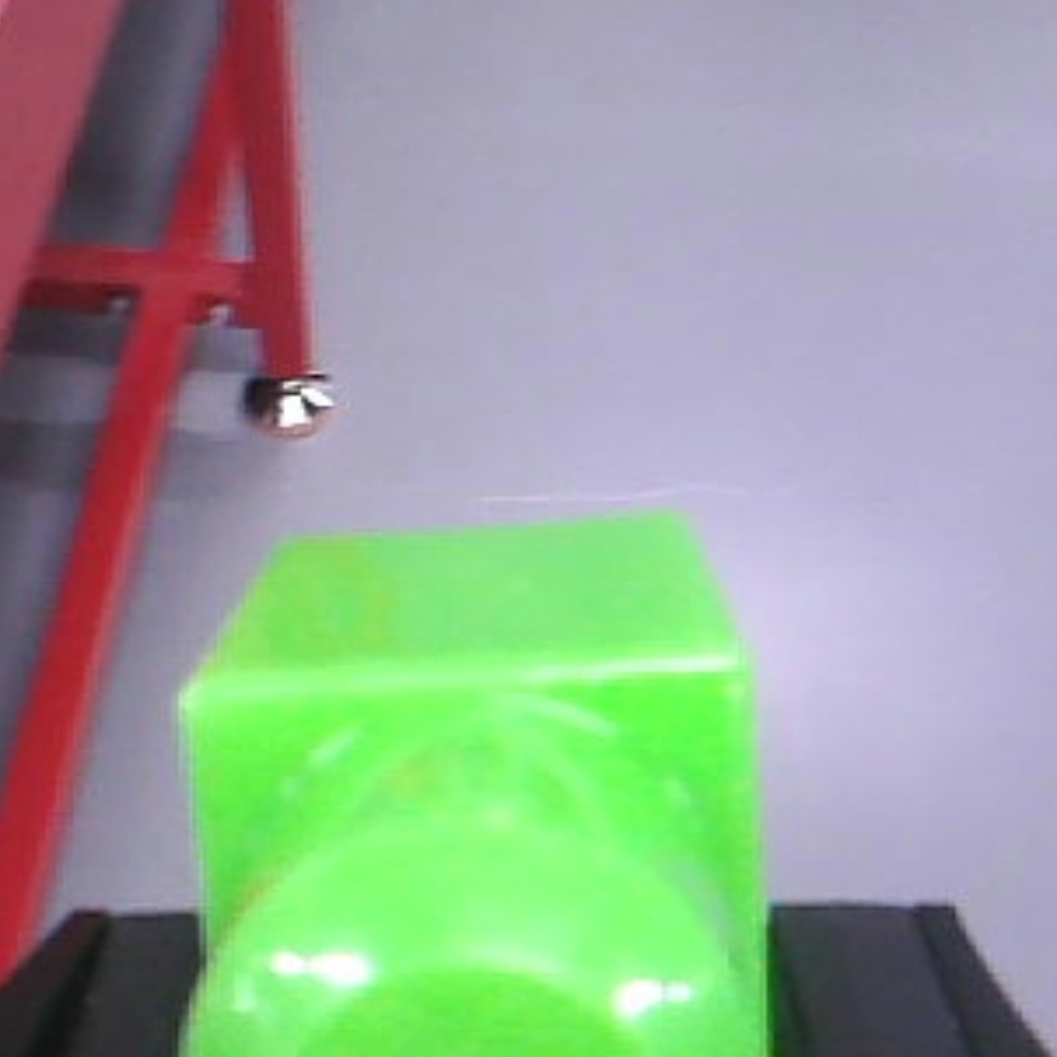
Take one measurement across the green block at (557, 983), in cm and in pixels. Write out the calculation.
Real size: about 3.2 cm
Edge pixels: (198, 994), (764, 978)
Size in the image = sqrt((764 - 198)^2 + (994 - 978)^2) = 566 px
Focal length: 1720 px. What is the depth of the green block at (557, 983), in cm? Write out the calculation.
Distance = focal length * real size / size in the image = 1720 * 3.2 / 566 = 9.7 cm
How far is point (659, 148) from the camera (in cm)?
172.5
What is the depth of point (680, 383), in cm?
154.2
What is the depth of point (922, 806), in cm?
130.3
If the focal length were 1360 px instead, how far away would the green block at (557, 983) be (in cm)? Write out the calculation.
Distance = focal length * real size / size in the image = 1360 * 3.2 / 566 = 7.7 cm
